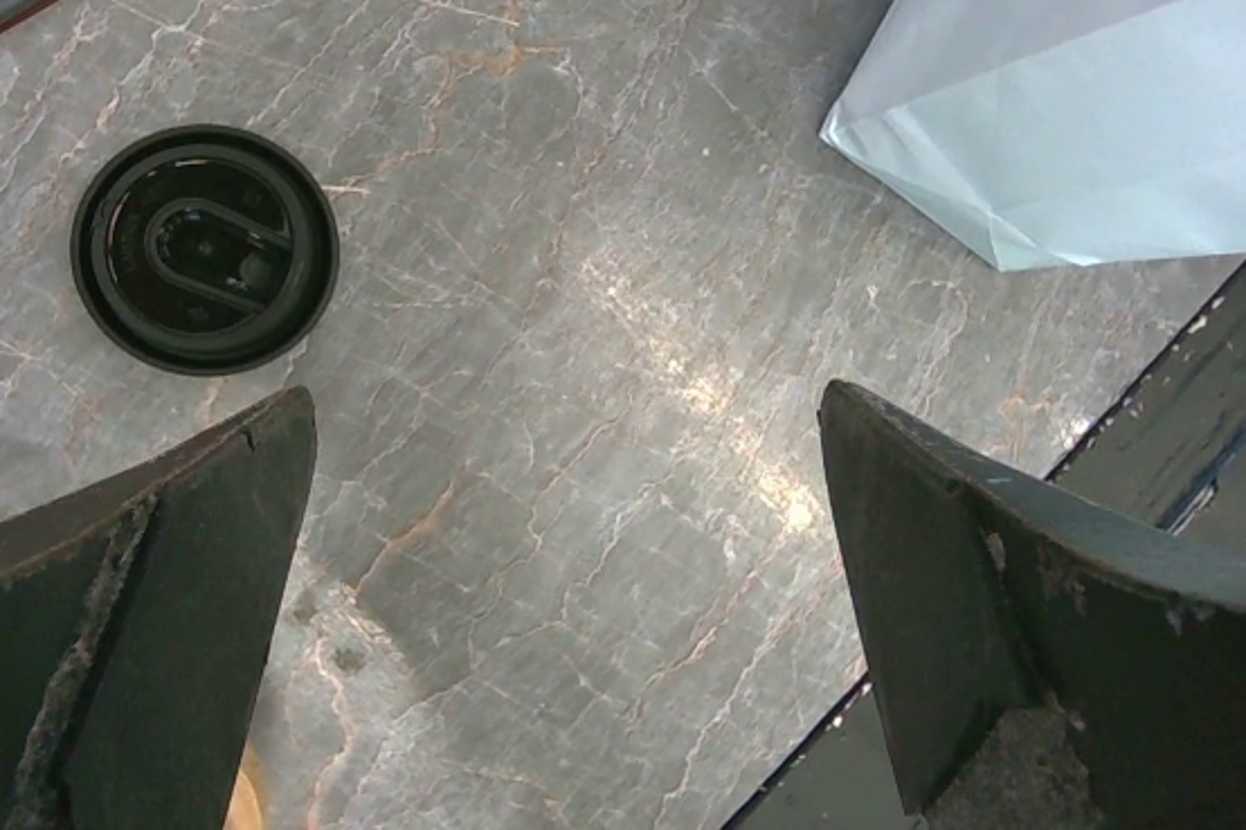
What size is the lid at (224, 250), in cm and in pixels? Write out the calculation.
Physical size ≈ 8.8 cm
Edges: (73, 250), (338, 250)
Size in pixels = 338 − 73 = 265 px
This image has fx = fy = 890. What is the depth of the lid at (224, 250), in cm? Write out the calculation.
Distance = focal length × physical size / size in pixels = 890 × 8.8 / 265 = 29.6 cm
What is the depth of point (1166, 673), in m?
0.063
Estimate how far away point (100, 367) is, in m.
0.307
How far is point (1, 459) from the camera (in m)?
0.298
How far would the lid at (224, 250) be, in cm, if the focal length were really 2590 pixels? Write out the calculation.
Distance = focal length × physical size / size in pixels = 2590 × 8.8 / 265 = 86.0 cm
